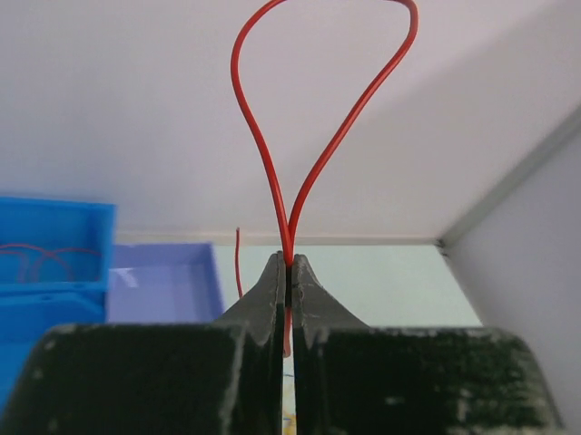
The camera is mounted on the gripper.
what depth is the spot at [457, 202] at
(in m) It's 0.903m away.
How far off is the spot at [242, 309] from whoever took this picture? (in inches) About 3.5in.
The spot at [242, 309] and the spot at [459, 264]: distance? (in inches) I'd say 40.8in.
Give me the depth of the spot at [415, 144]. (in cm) It's roughly 68.6cm from the lens.
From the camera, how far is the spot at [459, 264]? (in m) That's 0.999m.
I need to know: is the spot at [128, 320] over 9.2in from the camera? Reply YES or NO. YES
